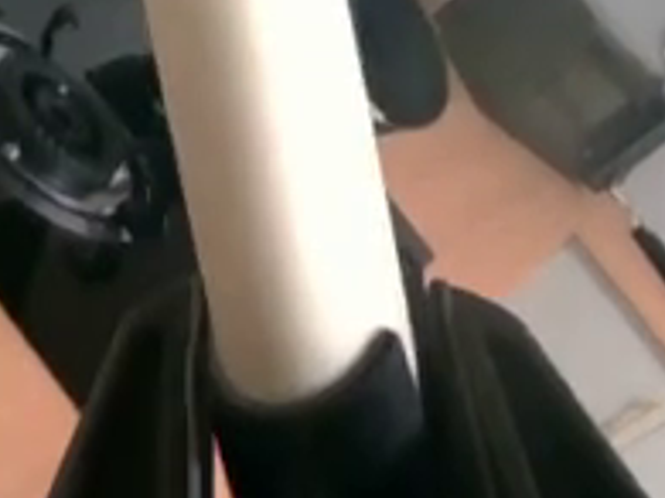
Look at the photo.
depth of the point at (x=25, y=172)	732 millimeters.
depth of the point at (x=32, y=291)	682 millimeters.
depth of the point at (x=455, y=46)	1846 millimeters.
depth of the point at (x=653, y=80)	1853 millimeters.
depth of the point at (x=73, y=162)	762 millimeters.
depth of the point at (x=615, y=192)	2139 millimeters.
